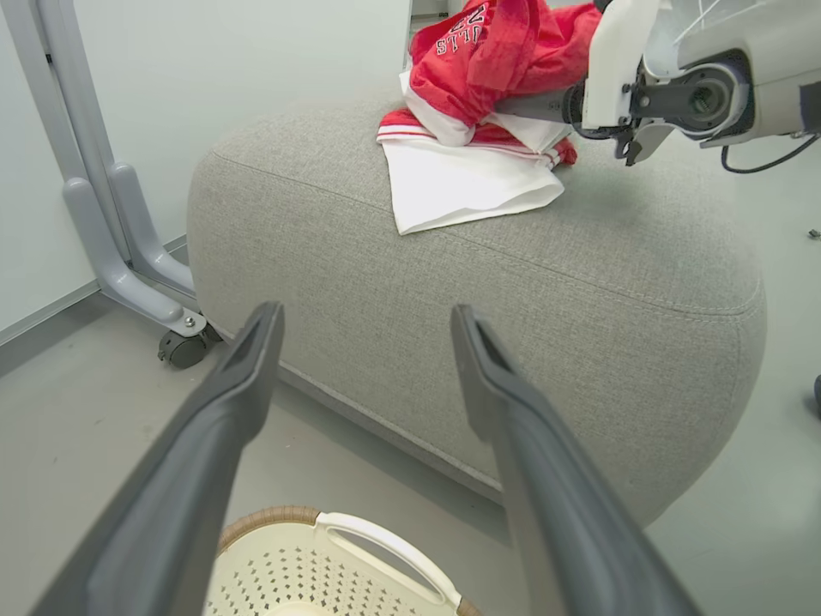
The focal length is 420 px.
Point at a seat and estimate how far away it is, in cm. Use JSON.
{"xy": [578, 281], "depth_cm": 31.2}
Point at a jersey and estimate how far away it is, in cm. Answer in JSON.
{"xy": [492, 58], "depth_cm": 32.0}
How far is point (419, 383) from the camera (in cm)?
40.1
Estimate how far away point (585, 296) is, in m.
0.31
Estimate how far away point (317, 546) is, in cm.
37.8
